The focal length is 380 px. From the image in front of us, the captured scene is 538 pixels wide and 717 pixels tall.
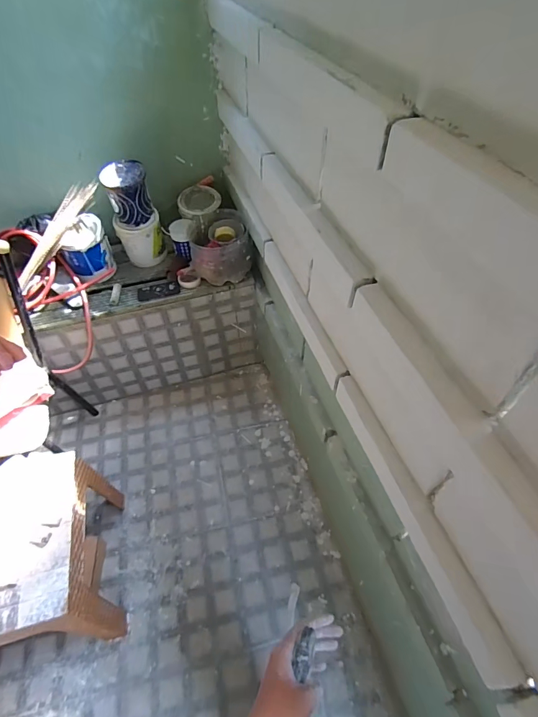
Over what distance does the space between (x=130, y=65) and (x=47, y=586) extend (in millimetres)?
1613

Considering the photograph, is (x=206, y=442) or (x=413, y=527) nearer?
(x=413, y=527)

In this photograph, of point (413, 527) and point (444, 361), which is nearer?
point (444, 361)

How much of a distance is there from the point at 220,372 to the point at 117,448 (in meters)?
0.59

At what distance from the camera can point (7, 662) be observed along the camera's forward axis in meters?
1.19

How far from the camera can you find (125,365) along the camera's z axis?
5.721ft

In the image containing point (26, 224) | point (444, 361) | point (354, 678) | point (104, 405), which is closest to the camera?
point (444, 361)

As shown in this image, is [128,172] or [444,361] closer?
[444,361]

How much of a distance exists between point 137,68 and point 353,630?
203.7 centimetres

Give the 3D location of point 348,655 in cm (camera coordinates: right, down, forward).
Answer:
(25.5, 94.9, 122.3)

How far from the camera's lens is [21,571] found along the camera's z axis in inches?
38.71

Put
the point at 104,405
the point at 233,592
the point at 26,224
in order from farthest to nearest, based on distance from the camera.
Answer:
the point at 104,405
the point at 26,224
the point at 233,592

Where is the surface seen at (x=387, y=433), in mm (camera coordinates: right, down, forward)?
(252, 160, 810)

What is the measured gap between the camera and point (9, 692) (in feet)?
3.77

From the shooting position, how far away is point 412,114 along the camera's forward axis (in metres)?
0.52

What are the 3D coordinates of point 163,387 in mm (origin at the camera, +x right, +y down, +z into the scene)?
(-520, 143, 1892)

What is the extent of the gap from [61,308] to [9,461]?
0.65 metres

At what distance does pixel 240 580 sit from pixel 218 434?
0.59m

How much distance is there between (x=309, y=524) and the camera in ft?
4.88

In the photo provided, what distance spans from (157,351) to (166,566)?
2.856 ft

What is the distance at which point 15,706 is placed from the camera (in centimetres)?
112.7

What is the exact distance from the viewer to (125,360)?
1724mm

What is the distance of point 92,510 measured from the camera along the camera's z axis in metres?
1.52
